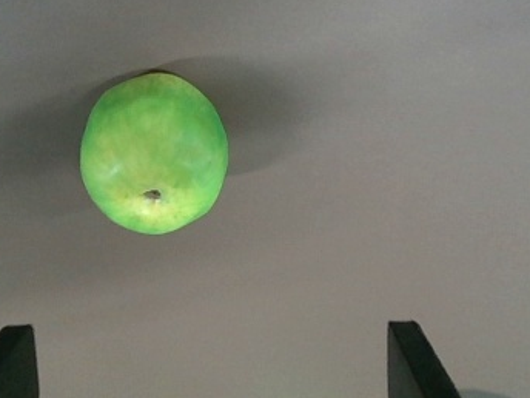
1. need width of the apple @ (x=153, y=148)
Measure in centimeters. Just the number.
7.4
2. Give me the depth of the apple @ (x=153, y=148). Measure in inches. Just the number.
11.4
